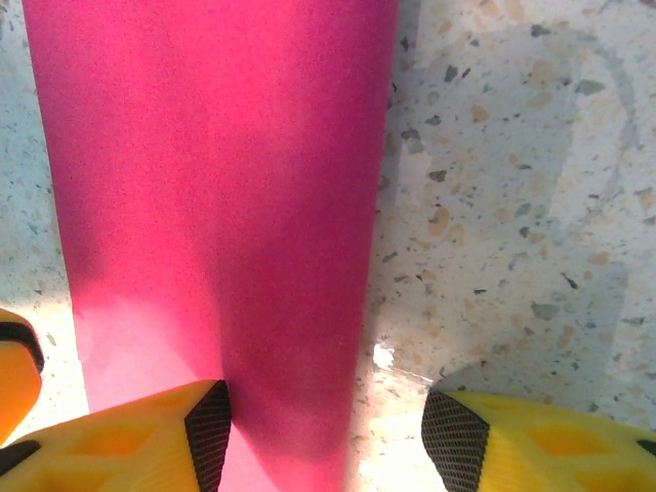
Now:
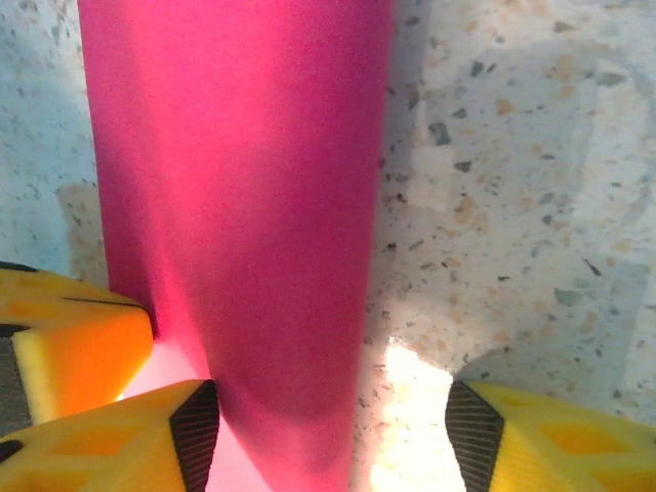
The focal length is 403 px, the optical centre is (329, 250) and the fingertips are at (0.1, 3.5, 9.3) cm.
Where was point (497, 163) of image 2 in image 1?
[472, 173]
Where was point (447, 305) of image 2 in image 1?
[422, 319]
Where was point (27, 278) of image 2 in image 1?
out of view
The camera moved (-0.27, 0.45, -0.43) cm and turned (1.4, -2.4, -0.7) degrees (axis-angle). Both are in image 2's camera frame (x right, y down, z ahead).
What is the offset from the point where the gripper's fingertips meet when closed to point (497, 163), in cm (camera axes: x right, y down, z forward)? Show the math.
In image 1: (472, 173)
Lens distortion: small
Without the rotation = (472, 173) rotated by (-1.4, 2.4, 0.7) degrees = (492, 184)
Parallax in y = 184 − 163 = 21 px
Pixels from centre = 184 − 250 = -66 px
Depth = (focal length × move down − pixels from centre × move ahead) ÷ parallax = (403 × 0.45 − (-66) × (-0.43)) ÷ 21 = (181.35 − 28.38) ÷ 21 = 152.97 ÷ 21 = 7.3 cm
Right of the camera = (x − centre x) × depth ÷ focal length = (497 − 329) × 7.3 ÷ 403 = 3.0 cm
Down from the camera = (y − centre y) × depth ÷ focal length = (163 − 250) × 7.3 ÷ 403 = -1.6 cm
From the fingertips = (right, down, depth) − fingertips = (3.0, -1.6, 7.3) − (0.1, 3.5, 9.3) = (2.9, -5.1, -2.0) cm
Between the fingers? no
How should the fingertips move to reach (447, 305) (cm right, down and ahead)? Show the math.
In image 1: (422, 319)
Lens distortion: small
Without the rotation = (422, 319) rotated by (-1.4, 2.4, 0.7) degrees = (440, 331)
Parallax in y = 331 − 305 = 26 px
Pixels from centre = 331 − 250 = 81 px
Depth = (focal length × move down − pixels from centre × move ahead) ÷ parallax = (403 × 0.45 − 81 × (-0.43)) ÷ 26 = (181.35 − (-34.83)) ÷ 26 = 216.18 ÷ 26 = 8.3 cm
Right of the camera = (x − centre x) × depth ÷ focal length = (447 − 329) × 8.3 ÷ 403 = 2.4 cm
Down from the camera = (y − centre y) × depth ÷ focal length = (305 − 250) × 8.3 ÷ 403 = 1.1 cm
From the fingertips = (right, down, depth) − fingertips = (2.4, 1.1, 8.3) − (0.1, 3.5, 9.3) = (2.3, -2.4, -1.0) cm
Between the fingers? no
